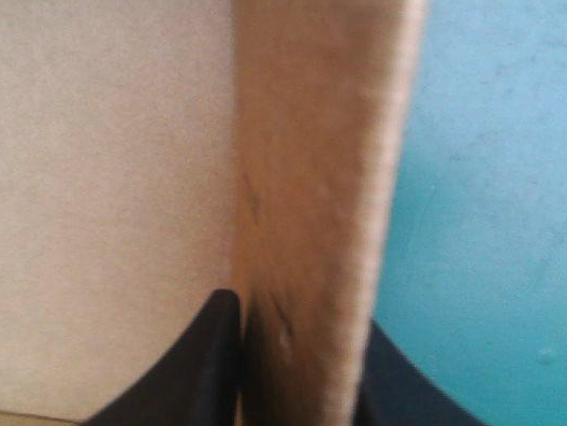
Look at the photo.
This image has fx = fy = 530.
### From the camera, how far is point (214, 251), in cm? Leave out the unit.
17.1

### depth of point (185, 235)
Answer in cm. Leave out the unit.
17.0

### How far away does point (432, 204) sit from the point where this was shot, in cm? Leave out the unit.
16.2

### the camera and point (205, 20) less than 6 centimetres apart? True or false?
false

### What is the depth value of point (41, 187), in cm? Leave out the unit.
16.8

